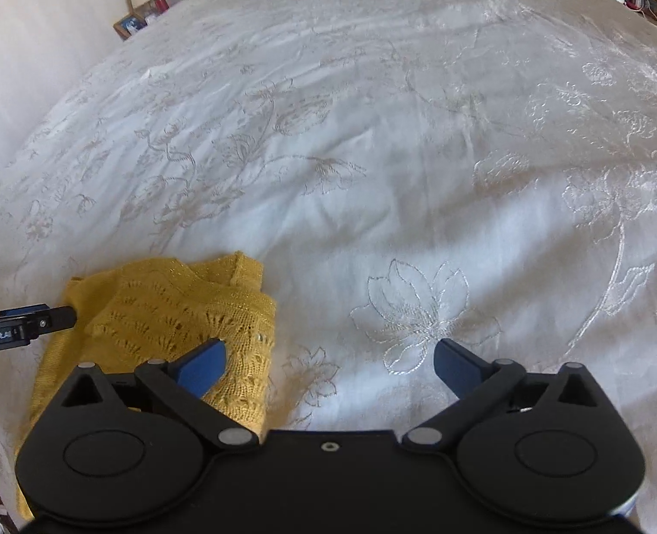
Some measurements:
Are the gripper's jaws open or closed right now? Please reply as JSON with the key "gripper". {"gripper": "open"}
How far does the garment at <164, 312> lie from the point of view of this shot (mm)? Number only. 172
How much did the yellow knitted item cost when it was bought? Can't tell from a photo
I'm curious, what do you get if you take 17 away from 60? 43
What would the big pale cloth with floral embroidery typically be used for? Covering a bed
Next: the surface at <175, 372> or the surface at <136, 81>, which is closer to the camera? surface at <175, 372>
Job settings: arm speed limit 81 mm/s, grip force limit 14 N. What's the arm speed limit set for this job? The arm speed limit is 81 mm/s.
